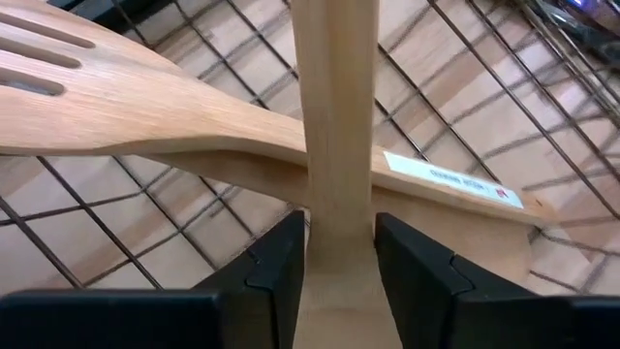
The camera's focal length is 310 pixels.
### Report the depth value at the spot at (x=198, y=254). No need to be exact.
From the viewpoint of this photo, the spot at (x=198, y=254) is 6 inches away.

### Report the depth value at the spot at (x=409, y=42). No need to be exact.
From the viewpoint of this photo, the spot at (x=409, y=42) is 8 inches away.

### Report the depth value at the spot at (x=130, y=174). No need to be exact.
From the viewpoint of this photo, the spot at (x=130, y=174) is 6 inches away.

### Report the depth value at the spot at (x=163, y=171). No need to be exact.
From the viewpoint of this photo, the spot at (x=163, y=171) is 7 inches away.

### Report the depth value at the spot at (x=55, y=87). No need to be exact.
From the viewpoint of this photo, the spot at (x=55, y=87) is 3 inches away.

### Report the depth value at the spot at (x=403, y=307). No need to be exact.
From the viewpoint of this photo, the spot at (x=403, y=307) is 3 inches away.

